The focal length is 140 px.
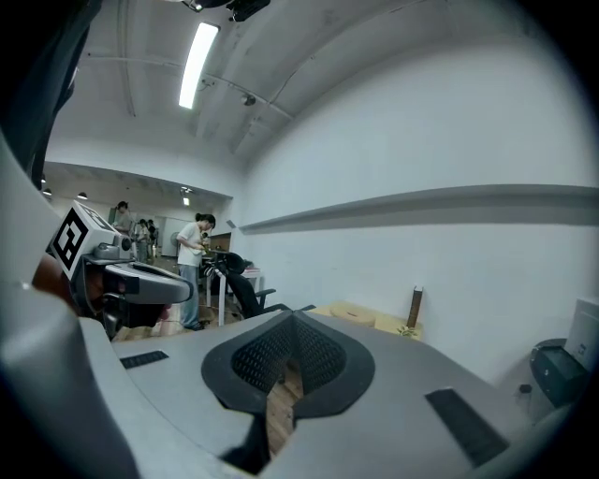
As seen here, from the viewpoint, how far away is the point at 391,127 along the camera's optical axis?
72.7 centimetres

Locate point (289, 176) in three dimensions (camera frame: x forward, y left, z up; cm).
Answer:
(159.3, 10.7, 76.4)

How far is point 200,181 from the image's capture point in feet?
7.337

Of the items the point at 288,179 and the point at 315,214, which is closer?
the point at 315,214

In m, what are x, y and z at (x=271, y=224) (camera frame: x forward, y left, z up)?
(2.031, 0.390, 0.243)

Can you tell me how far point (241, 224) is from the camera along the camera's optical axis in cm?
262.9

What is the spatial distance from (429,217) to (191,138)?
12.282 ft

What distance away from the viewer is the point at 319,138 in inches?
50.68

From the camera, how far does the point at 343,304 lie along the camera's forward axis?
955mm

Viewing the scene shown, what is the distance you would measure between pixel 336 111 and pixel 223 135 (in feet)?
7.938

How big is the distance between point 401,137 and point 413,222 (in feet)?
1.837

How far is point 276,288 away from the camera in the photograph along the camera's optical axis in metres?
1.744

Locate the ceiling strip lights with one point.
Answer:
(200, 65)

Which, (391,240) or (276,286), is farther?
(276,286)

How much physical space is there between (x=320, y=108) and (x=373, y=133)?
98.5cm

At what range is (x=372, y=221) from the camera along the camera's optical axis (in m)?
0.966

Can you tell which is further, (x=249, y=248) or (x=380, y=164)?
(x=249, y=248)

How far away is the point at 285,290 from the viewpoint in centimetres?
159.5
